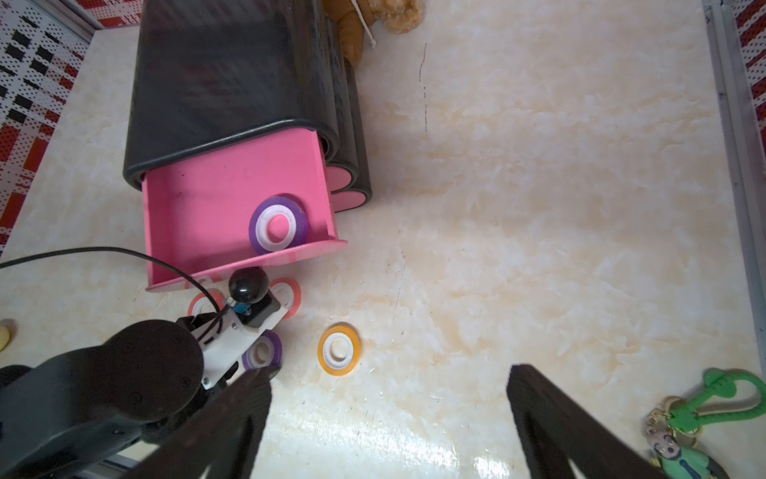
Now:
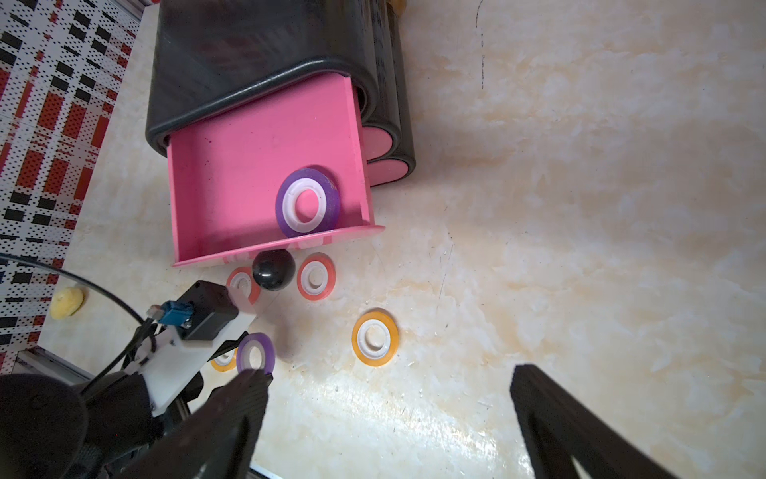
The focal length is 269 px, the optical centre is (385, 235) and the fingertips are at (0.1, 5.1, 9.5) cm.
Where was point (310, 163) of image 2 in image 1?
[281, 192]
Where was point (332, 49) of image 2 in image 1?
[302, 111]
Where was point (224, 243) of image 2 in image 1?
[197, 264]
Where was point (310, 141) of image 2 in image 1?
[281, 174]
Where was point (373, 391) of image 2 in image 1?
[338, 399]
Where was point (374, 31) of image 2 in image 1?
[334, 90]
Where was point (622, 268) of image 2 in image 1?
[534, 275]
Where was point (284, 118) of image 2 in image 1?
[257, 155]
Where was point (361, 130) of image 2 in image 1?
[325, 167]
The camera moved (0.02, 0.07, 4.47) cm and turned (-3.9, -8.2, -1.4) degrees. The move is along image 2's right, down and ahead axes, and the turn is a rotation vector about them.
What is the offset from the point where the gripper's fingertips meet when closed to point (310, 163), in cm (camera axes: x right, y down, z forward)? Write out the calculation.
Match in image 1: (281, 192)
Lens distortion: small, but non-square pixels can throw off triangulation
Estimated depth ≈ 22.4 cm
Right of the camera ≈ -6.2 cm
Down from the camera ≈ -5.6 cm
From the fingertips = (right, down, depth) − fingertips = (-6.2, -5.6, 22.4) − (0.1, 5.1, 9.5) = (-6.3, -10.7, 12.9) cm
Between the fingers? no
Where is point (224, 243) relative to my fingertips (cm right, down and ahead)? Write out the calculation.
Match in image 1: (197, 264)
Lens distortion: small
Without the rotation = (197, 264) rotated by (3.9, 8.2, 1.4) degrees = (250, 240)
Parallax in x = 250 − 224 = 26 px
Pixels from centre = 250 − 385 = -135 px
Depth = (focal length × move right − pixels from centre × move ahead) / parallax = (269 × 0.02 − (-135) × 4.47) / 26 = (5.38 − (-603.45)) / 26 = 608.83 / 26 = 23.4 cm
Right of the camera = (x − centre x) × depth / focal length = (224 − 385) × 23.4 / 269 = -14.0 cm
Down from the camera = (y − centre y) × depth / focal length = (243 − 235) × 23.4 / 269 = 0.7 cm
From the fingertips = (right, down, depth) − fingertips = (-14.0, 0.7, 23.4) − (0.1, 5.1, 9.5) = (-14.1, -4.4, 13.9) cm
Between the fingers? no
